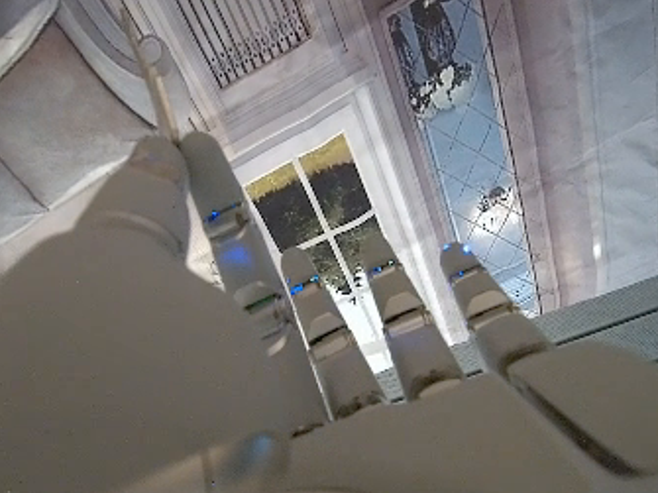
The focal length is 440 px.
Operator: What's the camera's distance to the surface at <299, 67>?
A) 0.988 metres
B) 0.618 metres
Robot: B
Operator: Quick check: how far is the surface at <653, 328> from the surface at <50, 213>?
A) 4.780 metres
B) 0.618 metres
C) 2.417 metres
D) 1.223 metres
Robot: C
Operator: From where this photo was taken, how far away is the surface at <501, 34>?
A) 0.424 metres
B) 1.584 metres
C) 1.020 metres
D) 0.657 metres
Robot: D
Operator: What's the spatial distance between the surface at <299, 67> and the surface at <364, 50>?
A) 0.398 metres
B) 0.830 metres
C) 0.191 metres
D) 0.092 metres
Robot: D
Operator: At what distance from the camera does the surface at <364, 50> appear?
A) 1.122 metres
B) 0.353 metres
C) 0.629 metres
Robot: C
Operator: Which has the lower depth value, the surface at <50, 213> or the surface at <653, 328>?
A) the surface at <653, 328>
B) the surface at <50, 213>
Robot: B
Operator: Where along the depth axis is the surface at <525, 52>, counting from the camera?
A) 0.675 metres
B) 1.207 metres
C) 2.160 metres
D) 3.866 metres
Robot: A
